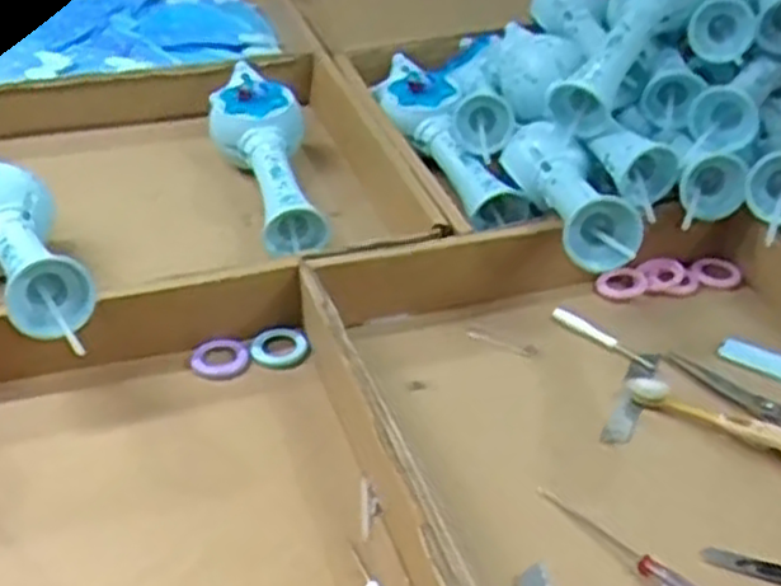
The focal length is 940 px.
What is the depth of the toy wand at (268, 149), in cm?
77.6
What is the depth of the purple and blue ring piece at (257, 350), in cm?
63.3
